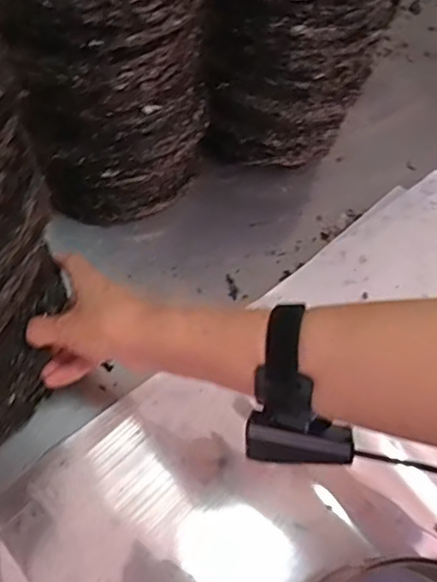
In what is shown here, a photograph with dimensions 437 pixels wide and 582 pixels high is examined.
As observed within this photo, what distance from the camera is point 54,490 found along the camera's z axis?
510mm

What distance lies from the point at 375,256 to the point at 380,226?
0.171ft

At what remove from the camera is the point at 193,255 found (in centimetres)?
67.2

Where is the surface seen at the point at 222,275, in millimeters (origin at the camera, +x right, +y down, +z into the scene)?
(4, -19, 670)

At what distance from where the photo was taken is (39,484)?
507mm

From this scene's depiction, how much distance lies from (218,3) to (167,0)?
13.2 centimetres

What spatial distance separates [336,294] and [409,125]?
749 millimetres

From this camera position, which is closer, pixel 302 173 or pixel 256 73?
pixel 256 73

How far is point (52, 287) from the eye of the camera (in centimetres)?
48.6

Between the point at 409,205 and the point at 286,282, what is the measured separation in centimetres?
22.4

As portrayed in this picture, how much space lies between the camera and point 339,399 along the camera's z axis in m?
0.355

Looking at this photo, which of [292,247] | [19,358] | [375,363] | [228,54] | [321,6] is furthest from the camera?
[292,247]

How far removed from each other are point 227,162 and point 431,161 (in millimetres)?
784

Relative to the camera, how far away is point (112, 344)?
0.406 metres

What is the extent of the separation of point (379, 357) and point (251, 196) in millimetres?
447

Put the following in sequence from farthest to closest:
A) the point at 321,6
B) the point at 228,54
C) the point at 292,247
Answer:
the point at 292,247, the point at 228,54, the point at 321,6

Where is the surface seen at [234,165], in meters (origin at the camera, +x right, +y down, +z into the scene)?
(0.022, -0.168, 0.747)

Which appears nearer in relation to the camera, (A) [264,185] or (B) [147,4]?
(B) [147,4]

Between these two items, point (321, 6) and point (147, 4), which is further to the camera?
point (321, 6)

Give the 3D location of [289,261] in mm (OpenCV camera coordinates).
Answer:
(84, -38, 702)

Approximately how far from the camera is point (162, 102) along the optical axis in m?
0.534

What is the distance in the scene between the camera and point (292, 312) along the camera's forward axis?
1.403 feet

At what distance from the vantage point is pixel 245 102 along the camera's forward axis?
0.626 metres
